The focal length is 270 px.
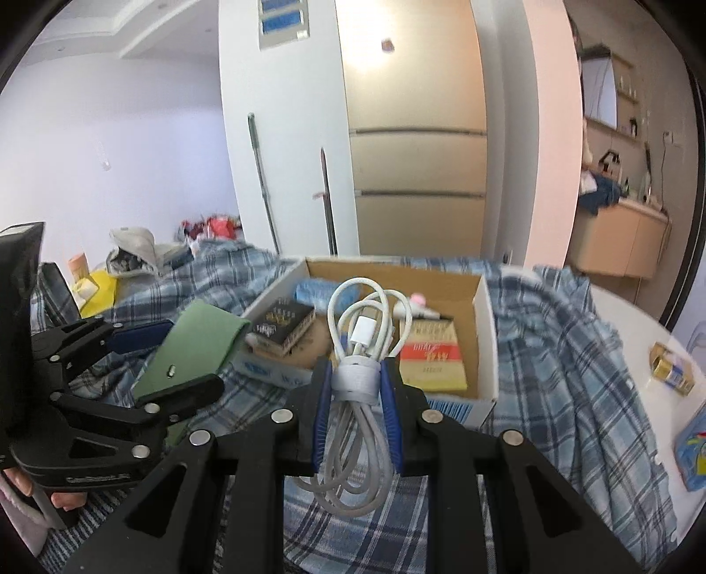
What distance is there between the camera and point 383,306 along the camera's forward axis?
0.473ft

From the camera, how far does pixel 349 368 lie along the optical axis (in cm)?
11.5

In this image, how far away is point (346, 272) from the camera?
1.186 ft

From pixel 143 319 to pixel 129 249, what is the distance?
0.17 m

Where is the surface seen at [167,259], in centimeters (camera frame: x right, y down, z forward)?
(-38.8, -7.4, 47.2)

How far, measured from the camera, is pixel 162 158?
2.08m

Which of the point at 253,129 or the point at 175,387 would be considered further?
the point at 253,129

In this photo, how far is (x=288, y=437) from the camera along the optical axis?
0.07m

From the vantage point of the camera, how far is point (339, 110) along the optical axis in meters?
1.26

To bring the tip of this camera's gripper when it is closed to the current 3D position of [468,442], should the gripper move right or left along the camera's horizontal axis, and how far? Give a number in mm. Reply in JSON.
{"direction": "right", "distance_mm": 32}

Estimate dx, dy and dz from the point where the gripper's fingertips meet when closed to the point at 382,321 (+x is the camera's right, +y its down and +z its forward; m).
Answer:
(0.015, -0.023, 0.008)

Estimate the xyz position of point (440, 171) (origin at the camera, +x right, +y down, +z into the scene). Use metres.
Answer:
(0.331, -0.461, 0.901)

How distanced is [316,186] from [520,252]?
1.20 meters

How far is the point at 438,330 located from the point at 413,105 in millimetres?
901

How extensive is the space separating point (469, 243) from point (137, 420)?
3.725ft

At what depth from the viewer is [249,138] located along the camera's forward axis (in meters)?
1.43

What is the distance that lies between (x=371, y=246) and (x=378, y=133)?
47.1cm

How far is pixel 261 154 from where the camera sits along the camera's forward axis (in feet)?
4.86

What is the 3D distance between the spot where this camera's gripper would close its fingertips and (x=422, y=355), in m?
0.12

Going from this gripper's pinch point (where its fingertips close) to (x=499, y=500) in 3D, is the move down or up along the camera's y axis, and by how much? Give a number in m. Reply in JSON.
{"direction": "down", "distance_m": 0.019}

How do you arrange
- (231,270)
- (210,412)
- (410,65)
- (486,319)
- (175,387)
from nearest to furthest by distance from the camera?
(175,387), (210,412), (486,319), (231,270), (410,65)

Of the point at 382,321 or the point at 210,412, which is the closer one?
the point at 382,321

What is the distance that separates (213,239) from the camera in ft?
1.58

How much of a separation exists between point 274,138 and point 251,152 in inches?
7.52

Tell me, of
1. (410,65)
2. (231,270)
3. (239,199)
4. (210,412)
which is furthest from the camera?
(239,199)

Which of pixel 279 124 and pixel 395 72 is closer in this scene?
pixel 395 72

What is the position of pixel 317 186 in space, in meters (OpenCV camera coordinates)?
(-0.210, -0.657, 1.539)
